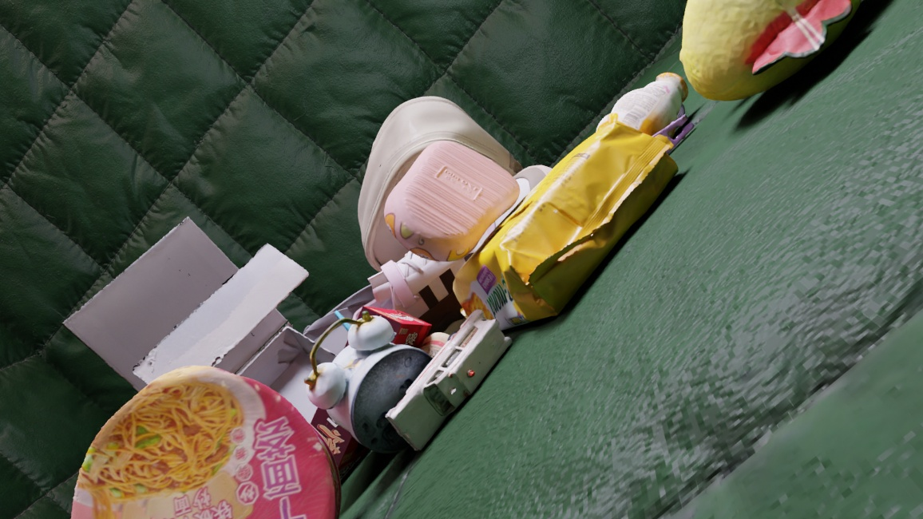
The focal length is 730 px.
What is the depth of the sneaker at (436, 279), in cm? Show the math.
Edges: (529, 166), (434, 329)
Physical size parallel to the image plane ≈ 20.7 cm
Size in pixels = √((529 - 434)² + (329 - 166)²) = 189 px
Distance = focal length × physical size / size in pixels = 730 × 20.7 / 189 = 80.0 cm
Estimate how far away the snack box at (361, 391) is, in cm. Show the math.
Edges: (309, 359), (407, 443)
Physical size parallel to the image plane ≈ 11.8 cm
Size in pixels = √((407 - 309)² + (443 - 359)²) = 129 px
Distance = focal length × physical size / size in pixels = 730 × 11.8 / 129 = 66.8 cm
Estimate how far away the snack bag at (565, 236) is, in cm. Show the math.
Edges: (660, 136), (489, 318)
Physical size parallel to the image plane ≈ 20.6 cm
Size in pixels = √((660 - 489)² + (318 - 136)²) = 250 px
Distance = focal length × physical size / size in pixels = 730 × 20.6 / 250 = 60.2 cm
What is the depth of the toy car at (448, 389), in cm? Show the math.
Edges: (496, 322), (400, 436)
Physical size parallel to the image plane ≈ 11.1 cm
Size in pixels = √((496 - 400)² + (436 - 322)²) = 149 px
Distance = focal length × physical size / size in pixels = 730 × 11.1 / 149 = 54.4 cm
